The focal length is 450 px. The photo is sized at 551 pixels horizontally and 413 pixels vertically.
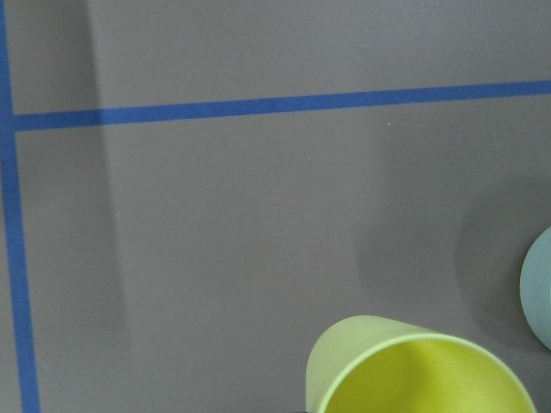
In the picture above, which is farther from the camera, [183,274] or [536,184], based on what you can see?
[536,184]

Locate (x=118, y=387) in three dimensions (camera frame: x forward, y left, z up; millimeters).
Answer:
(304, 105, -121)

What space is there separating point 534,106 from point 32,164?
14.55 inches

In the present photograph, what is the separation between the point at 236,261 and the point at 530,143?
0.241 metres

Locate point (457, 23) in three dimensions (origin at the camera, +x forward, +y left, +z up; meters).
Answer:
(0.342, -0.140, 0.141)

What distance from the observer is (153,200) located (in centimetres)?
31.2

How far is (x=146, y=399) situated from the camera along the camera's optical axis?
0.306m

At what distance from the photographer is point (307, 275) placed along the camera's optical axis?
12.63 inches

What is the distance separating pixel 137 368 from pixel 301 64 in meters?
0.242

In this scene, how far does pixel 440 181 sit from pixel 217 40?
0.634ft

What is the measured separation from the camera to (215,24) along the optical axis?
12.70 inches

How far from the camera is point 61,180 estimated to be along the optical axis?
30.6 centimetres

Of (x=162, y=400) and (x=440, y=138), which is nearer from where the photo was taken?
(x=162, y=400)

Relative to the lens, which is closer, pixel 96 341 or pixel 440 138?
pixel 96 341

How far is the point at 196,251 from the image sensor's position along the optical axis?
0.313m

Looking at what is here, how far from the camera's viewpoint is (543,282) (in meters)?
0.290

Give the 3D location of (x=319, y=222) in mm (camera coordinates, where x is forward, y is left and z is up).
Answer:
(323, -31, -12)

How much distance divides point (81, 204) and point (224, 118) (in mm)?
113

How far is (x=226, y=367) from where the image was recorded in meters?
0.312

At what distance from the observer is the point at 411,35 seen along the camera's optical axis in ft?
1.109

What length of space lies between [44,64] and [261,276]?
0.686ft
